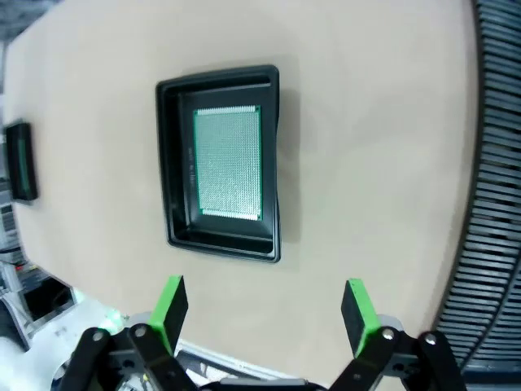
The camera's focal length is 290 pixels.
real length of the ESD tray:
189 mm
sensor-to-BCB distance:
310 mm
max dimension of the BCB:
121 mm
